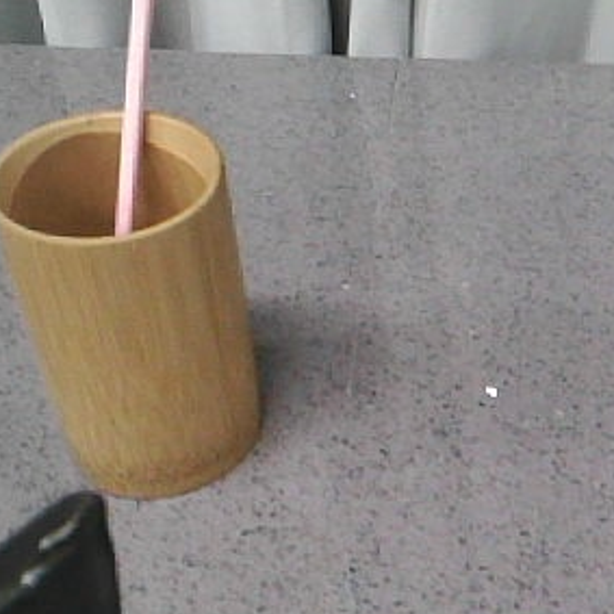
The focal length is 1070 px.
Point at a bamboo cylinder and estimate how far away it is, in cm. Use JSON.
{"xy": [137, 320], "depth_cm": 35.7}
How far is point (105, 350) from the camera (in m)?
0.363
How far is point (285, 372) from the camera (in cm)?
47.5
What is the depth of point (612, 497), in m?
0.426
